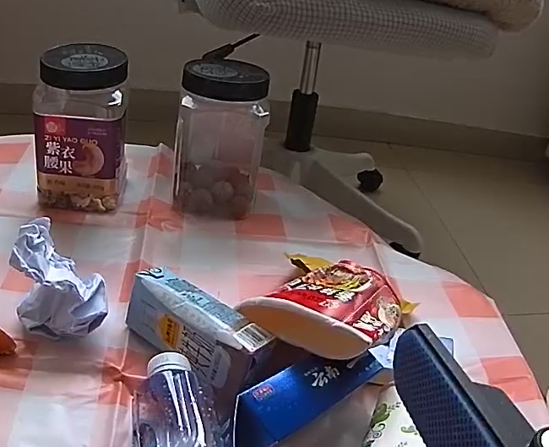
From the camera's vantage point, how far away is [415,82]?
4.860ft

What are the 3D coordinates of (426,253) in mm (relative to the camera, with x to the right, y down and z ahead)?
(324, 65, 1078)

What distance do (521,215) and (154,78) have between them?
107.4cm

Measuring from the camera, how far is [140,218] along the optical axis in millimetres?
545

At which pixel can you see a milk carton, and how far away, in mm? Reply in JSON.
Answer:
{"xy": [197, 321], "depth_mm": 365}

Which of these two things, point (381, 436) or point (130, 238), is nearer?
point (381, 436)

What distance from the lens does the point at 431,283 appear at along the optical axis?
537 millimetres

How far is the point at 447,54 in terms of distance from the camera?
70.2 cm

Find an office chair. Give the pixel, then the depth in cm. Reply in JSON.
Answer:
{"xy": [323, 7], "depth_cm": 59.2}

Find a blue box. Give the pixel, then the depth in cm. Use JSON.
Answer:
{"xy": [302, 406], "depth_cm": 31.6}

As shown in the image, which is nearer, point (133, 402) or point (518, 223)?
point (133, 402)

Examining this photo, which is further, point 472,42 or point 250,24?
point 472,42

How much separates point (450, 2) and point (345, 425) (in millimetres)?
583

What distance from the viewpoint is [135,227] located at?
0.533 m

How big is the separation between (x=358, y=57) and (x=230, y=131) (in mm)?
1012

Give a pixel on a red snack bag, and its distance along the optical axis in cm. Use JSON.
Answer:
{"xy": [332, 304], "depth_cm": 35.1}

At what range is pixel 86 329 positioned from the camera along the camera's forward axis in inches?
14.94

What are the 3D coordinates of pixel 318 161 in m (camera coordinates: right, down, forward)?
(0.087, -0.117, 0.999)

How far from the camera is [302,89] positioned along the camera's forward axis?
0.944m

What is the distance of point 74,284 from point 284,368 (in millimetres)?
166

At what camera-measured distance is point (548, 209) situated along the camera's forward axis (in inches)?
53.44
